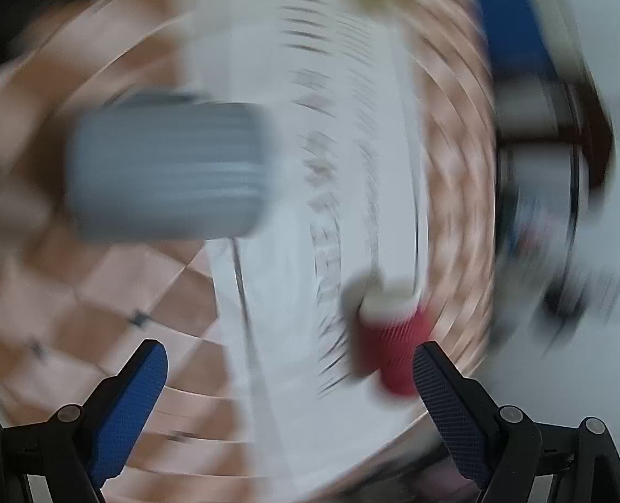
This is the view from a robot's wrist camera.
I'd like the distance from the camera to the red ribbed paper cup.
0.314 meters.
